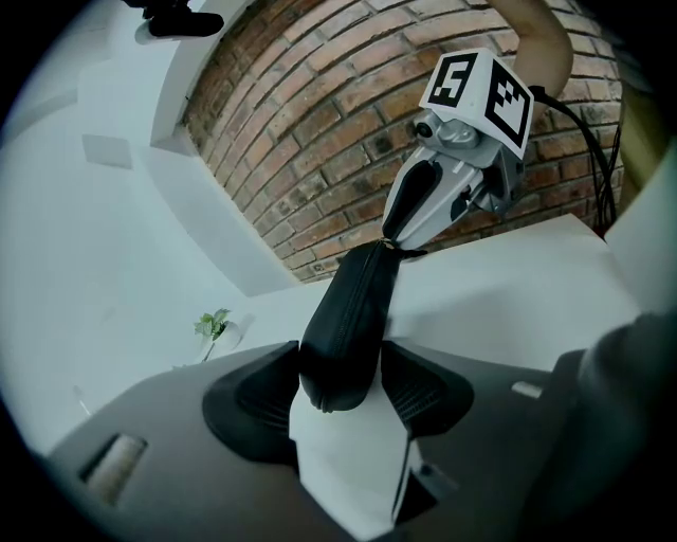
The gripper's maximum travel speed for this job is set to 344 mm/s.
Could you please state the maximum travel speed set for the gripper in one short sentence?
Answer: The gripper's maximum travel speed is set to 344 mm/s.
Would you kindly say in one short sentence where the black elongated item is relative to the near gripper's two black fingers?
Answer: The black elongated item is between the near gripper's two black fingers.
Is point (433,335) out past 200 mm from the camera? Answer yes or no.
Answer: no
Please tell me the depth of point (236,278) as seen from the camera. Measure in millimeters. No need to be exact.
Answer: 482
From where the camera sits, does point (232,163) lie nearer than the point at (350,312)? Answer yes or no.
Answer: no
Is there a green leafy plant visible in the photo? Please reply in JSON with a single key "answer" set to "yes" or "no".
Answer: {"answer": "yes"}
depth from camera for point (271,195)
Measure in millimeters. No need to be exact.
Answer: 436
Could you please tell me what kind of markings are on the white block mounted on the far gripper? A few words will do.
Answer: Black-and-white square marker patterns
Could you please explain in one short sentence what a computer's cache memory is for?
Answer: Cache memory keeps frequently used data close to the processor so it can be accessed more quickly.
